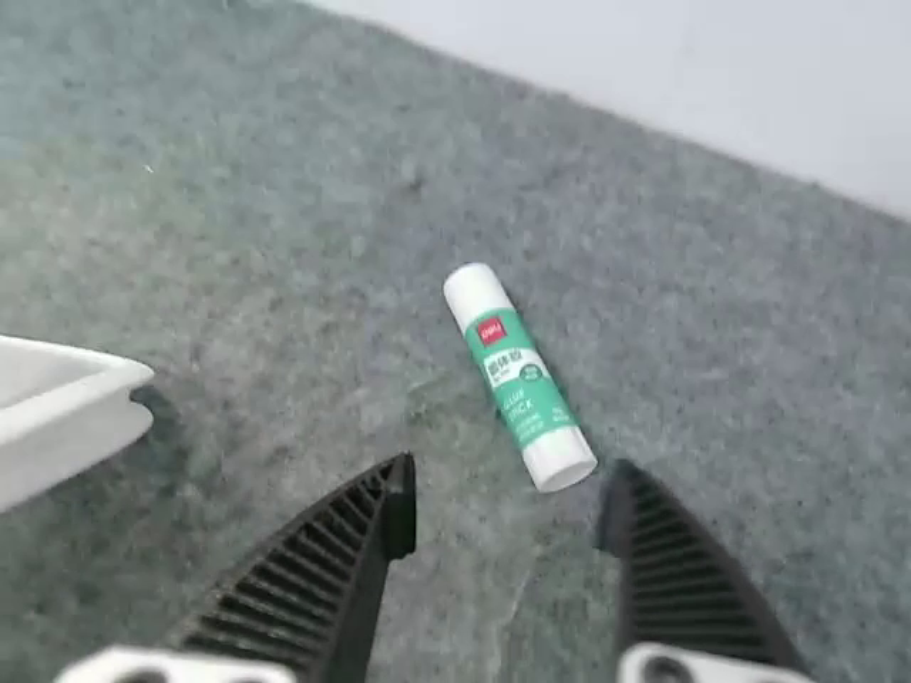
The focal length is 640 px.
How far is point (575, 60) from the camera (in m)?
0.327
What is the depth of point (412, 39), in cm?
36.4
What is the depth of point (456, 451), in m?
0.210
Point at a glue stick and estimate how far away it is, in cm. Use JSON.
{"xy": [558, 456], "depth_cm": 19.2}
